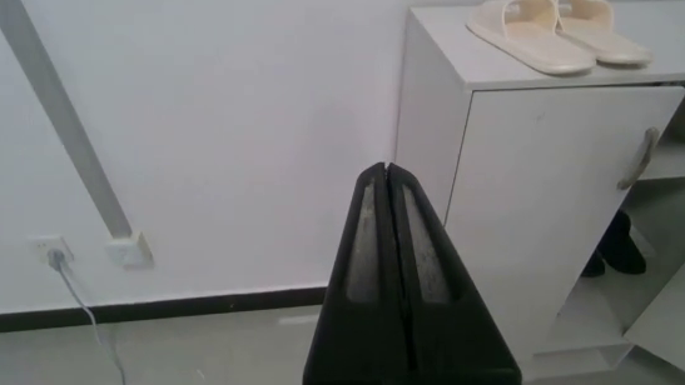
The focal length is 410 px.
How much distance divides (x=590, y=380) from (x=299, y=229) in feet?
2.989

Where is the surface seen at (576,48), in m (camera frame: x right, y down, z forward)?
(0.306, -0.189, 0.520)

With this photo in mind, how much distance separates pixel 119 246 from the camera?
914 mm

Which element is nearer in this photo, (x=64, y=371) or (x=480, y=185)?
(x=480, y=185)

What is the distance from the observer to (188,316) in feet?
3.691

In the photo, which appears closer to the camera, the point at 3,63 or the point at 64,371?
the point at 3,63

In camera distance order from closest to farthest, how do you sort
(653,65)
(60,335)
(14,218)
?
(653,65), (14,218), (60,335)

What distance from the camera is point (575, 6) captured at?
1.957 ft

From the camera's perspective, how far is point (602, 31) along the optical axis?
22.15 inches

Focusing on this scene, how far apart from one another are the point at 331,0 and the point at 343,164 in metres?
0.334

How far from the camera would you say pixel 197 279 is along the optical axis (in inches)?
41.63

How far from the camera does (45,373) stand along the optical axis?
3.306 feet

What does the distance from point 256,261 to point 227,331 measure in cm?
22.7

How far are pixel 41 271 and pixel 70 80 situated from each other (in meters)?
0.515

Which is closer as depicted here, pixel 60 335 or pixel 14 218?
pixel 14 218

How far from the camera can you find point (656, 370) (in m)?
1.120

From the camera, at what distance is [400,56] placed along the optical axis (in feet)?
2.496

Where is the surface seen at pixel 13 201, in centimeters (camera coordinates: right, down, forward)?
(-67.7, 2.0, 83.8)

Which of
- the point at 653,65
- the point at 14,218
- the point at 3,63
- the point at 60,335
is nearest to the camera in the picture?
the point at 653,65

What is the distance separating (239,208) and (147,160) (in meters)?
0.217

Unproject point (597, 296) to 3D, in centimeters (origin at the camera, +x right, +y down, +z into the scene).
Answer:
(68.0, 27.9, 105.4)

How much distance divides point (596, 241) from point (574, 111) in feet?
0.920

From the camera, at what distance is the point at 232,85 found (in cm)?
75.9
